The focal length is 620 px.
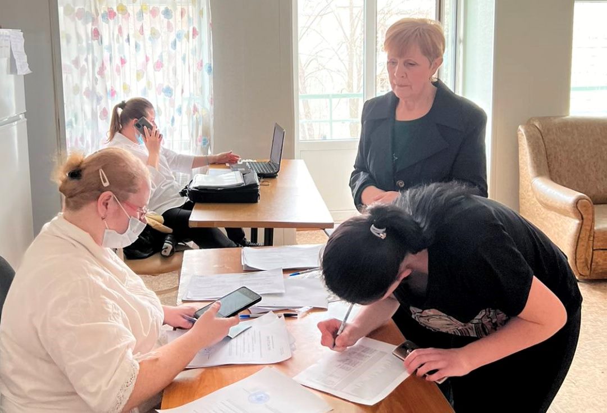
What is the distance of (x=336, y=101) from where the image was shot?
509 centimetres

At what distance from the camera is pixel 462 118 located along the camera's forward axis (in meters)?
2.08

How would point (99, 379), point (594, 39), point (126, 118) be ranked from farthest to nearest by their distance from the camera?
point (594, 39), point (126, 118), point (99, 379)

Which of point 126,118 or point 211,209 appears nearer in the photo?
point 211,209

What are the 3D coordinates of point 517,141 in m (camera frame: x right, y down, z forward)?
(1.54, -0.47, 4.44)

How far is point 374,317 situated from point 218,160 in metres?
2.17

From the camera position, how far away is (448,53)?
192 inches

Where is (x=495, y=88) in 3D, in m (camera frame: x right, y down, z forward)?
(1.35, -0.83, 4.34)

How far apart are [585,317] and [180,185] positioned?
7.55ft

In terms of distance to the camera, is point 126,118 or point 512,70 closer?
point 126,118

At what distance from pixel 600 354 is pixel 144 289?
229 cm

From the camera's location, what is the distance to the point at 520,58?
432 centimetres

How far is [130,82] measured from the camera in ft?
13.4

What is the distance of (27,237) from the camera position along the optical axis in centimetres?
357

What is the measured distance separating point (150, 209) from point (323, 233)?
208cm

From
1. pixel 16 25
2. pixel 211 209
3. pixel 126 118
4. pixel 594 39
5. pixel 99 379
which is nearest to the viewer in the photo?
pixel 99 379

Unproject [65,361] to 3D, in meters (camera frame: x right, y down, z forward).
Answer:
(-0.44, 0.29, 1.14)

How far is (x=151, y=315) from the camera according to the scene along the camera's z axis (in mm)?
1423

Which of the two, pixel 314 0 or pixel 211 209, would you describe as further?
pixel 314 0

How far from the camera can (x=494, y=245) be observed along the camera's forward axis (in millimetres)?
1161

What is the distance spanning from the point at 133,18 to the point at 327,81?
1679 mm

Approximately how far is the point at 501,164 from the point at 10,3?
3.46 meters

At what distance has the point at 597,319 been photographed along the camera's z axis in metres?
3.24
